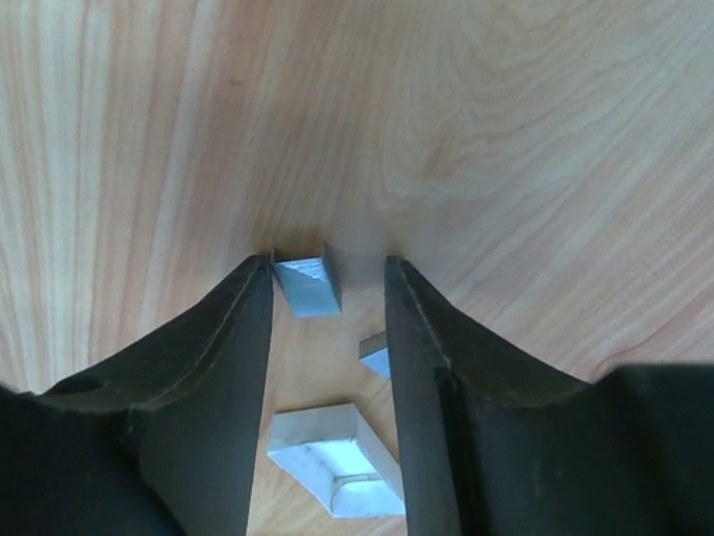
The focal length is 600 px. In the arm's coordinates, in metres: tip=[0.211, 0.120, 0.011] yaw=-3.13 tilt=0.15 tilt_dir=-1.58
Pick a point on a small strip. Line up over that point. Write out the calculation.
Small strip: pixel (307, 284)
Going straight down, the gripper lands at: (305, 269)
Gap right in the picture ≈ 0.000 m
Gap up in the picture ≈ -0.001 m
Picture right, in the arm's axes = (cos(yaw), sin(yaw)) = (cos(-3.13), sin(-3.13)) = (-1.000, -0.012)
Picture up, in the arm's axes = (-sin(yaw), cos(yaw)) = (0.012, -1.000)
Move = gap right × picture right + gap up × picture up = 0.000 × (-1.000, -0.012) + (-0.001) × (0.012, -1.000) = (0.000, 0.001) m
New position = tip + move = (0.211, 0.120) + (0.000, 0.001) = (0.211, 0.121) m
Length of the move = √(0.000² + 0.001²) = 0.001 m
Lined up before the move (within 0.02 m)? 0.001 < 0.02, so yes
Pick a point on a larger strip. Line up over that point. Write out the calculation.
Larger strip: pixel (338, 459)
Going straight down, the gripper lands at: (305, 269)
Gap right in the picture ≈ 0.007 m
Gap up in the picture ≈ -0.081 m
Picture right, in the arm's axes = (cos(yaw), sin(yaw)) = (cos(-3.13), sin(-3.13)) = (-1.000, -0.012)
Picture up, in the arm's axes = (-sin(yaw), cos(yaw)) = (0.012, -1.000)
Move = gap right × picture right + gap up × picture up = 0.007 × (-1.000, -0.012) + (-0.081) × (0.012, -1.000) = (-0.008, 0.081) m
New position = tip + move = (0.211, 0.120) + (-0.008, 0.081) = (0.203, 0.201) m
Length of the move = √((-0.008)² + 0.081²) = 0.081 m
Lined up before the move (within 0.02 m)? 0.081 ≥ 0.02, so no
